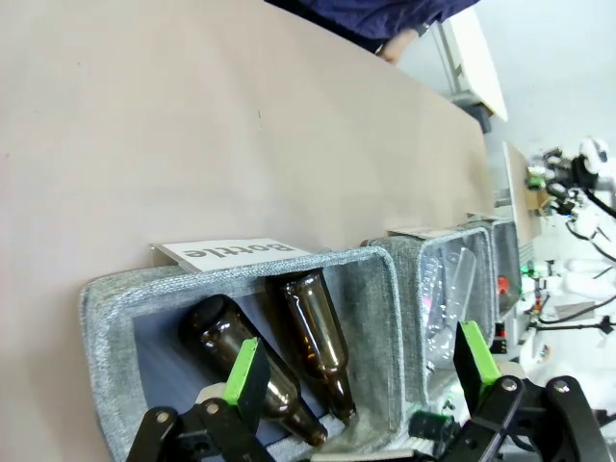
Input: Estimate the true distance between the spot at pixel (555, 286) and the spot at pixel (158, 81). [millimeters] Roughly is fine. Format: JSON
Output: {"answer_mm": 2548}
Input: Please compute the straight-line distance between the spot at pixel (163, 290) and the spot at pixel (403, 186). [millimeters] Roughly is fine. Format: JSON
Output: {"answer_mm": 458}
Input: What's the camera's distance to the spot at pixel (403, 186) (millimeters)? Roughly is fine. Format: JSON
Output: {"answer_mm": 555}
Input: Give me the depth of the spot at pixel (573, 130). [millimeters] Roughly is fine. Format: JSON
Output: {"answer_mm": 2834}
Input: Would the spot at pixel (532, 33) be more than 2000 millimeters from the camera in this shot? Format: JSON
Output: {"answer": true}
Input: Looking at this photo, what's the depth of the spot at pixel (555, 286) (millimeters)? Roughly is fine. Format: JSON
Output: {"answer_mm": 2008}
